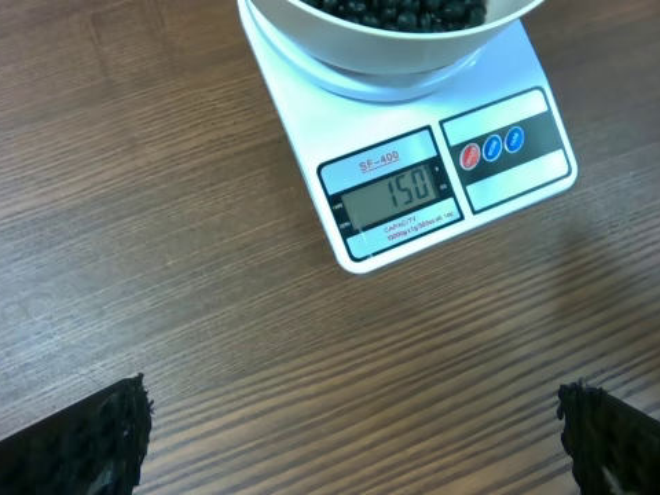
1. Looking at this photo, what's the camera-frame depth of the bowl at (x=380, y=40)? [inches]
Around 6.4 inches.
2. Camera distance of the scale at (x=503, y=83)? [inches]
About 9.6 inches.
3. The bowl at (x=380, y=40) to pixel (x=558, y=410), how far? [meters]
approx 0.223 meters
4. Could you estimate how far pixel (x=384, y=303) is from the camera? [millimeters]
It's about 250 millimeters away.
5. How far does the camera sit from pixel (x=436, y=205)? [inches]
About 9.5 inches.
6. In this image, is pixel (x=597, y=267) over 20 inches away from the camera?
No.
